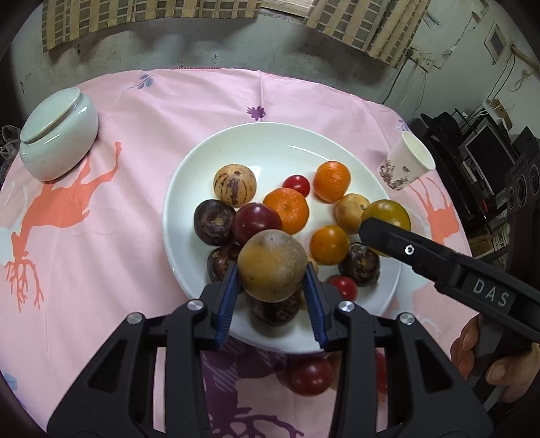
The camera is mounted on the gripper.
the brown round fruit at (235, 183) breadth:
4.1cm.
distance from the brown round fruit at (235, 183) to the white plate at (278, 151):
9.8cm.
which farther the red cherry tomato at (299, 183) vs the brown round fruit at (235, 183):
The red cherry tomato.
the white plate observed depth:
25.4cm.
